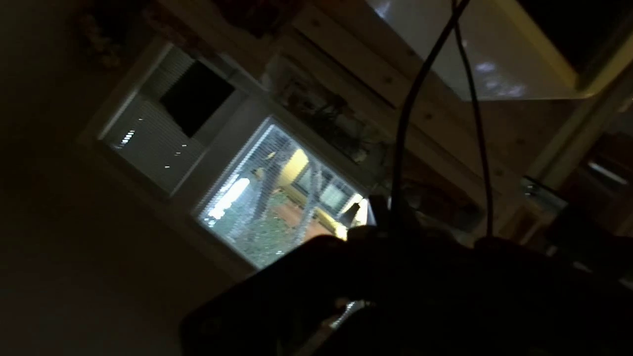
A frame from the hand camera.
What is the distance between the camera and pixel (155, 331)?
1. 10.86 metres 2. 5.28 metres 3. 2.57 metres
3.
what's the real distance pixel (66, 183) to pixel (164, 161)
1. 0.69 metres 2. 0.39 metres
1.
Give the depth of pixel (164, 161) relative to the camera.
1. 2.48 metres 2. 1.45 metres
1.
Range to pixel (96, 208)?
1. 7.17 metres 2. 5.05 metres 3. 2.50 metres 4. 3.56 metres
3.
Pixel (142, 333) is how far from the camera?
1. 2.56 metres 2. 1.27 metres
1.
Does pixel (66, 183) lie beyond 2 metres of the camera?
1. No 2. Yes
2.
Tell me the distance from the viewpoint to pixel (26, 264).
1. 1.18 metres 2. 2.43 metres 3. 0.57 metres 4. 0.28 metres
2.
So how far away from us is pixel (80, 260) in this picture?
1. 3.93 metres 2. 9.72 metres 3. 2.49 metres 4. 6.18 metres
3.
